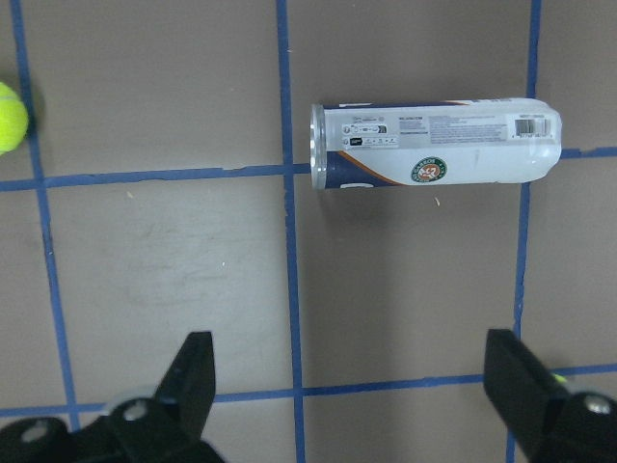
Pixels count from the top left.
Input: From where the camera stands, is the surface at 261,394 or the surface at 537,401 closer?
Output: surface at 537,401
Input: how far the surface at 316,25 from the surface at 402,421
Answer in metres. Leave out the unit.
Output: 0.410
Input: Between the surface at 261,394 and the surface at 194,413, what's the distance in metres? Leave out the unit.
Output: 0.371
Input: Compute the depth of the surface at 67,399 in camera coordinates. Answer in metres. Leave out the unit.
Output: 0.455
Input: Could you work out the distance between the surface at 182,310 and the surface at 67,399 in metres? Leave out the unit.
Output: 0.153
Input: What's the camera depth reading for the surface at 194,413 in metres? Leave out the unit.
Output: 0.116
